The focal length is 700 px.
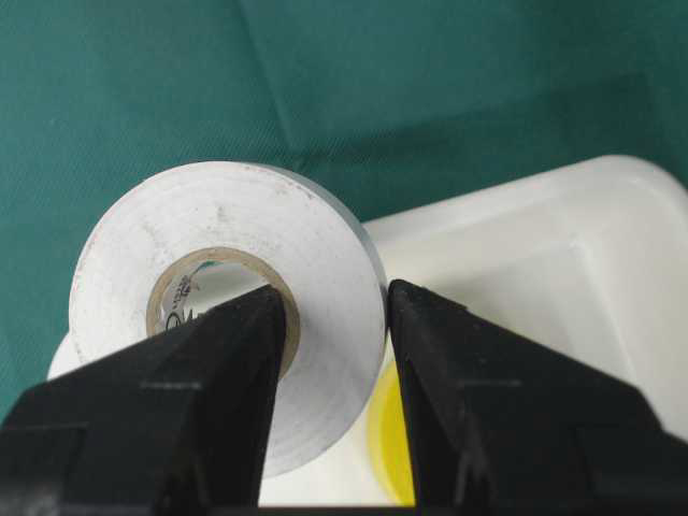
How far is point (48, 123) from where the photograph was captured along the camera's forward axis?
23.8 centimetres

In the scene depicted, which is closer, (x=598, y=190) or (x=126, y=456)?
(x=126, y=456)

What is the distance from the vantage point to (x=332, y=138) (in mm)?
249

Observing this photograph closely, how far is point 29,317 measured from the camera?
23.1 cm

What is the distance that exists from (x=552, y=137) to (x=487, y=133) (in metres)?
0.025

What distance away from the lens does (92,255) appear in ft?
0.508

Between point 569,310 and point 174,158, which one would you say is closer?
point 174,158

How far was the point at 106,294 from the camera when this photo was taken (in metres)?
0.155

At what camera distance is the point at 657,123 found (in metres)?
0.271

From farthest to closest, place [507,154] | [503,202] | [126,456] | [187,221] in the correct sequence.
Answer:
1. [507,154]
2. [503,202]
3. [187,221]
4. [126,456]

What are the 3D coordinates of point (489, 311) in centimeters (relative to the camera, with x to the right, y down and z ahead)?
(5.7, 1.6, 26.5)

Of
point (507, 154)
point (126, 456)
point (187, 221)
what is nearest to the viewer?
point (126, 456)

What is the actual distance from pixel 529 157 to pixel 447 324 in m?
0.163

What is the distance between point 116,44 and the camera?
24.7 cm

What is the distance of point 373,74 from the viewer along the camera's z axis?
0.831 feet

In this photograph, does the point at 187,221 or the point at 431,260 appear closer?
the point at 187,221

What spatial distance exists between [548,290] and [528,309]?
0.038ft

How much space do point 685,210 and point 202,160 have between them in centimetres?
16.6

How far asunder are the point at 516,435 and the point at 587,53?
231mm

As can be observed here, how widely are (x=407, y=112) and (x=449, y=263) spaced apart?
5.8cm

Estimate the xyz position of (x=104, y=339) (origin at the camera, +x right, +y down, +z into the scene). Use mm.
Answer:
(-52, 16, 156)

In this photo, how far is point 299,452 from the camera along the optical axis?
0.157 metres

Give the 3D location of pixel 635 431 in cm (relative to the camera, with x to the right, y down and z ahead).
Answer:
(3.2, 1.8, 7.6)
